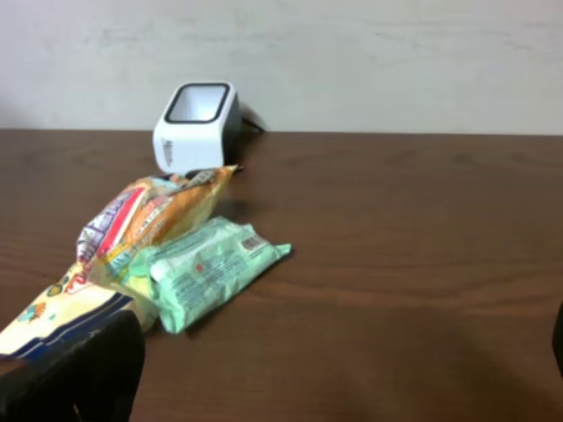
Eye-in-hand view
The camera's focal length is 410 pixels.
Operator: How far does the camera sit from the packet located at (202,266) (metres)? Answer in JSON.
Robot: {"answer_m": 0.313}
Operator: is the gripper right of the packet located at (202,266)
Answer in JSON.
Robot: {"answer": true}
